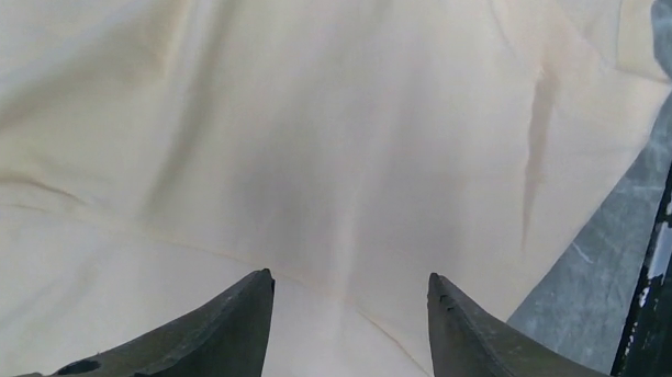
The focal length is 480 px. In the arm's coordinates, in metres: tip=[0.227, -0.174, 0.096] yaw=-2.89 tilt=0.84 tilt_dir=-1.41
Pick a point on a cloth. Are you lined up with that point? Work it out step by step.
Cloth: at (358, 126)
Spot straight below the gripper: (338, 255)
Gap right in the picture: about 0.009 m
Gap up in the picture: about 0.063 m
Picture right, in the arm's axes = (cos(yaw), sin(yaw)) = (cos(-2.89), sin(-2.89)) = (-0.969, -0.249)
Picture up, in the arm's axes = (-sin(yaw), cos(yaw)) = (0.249, -0.969)
Move = gap right * picture right + gap up * picture up = 0.009 * (-0.969, -0.249) + 0.063 * (0.249, -0.969) = (0.007, -0.063) m
Goal = tip + move = (0.227, -0.174) + (0.007, -0.063) = (0.234, -0.237) m
Length of the move = sqrt(0.007^2 + (-0.063)^2) = 0.063 m
Lined up (within 0.02 m)? 0.063 >= 0.02, so no
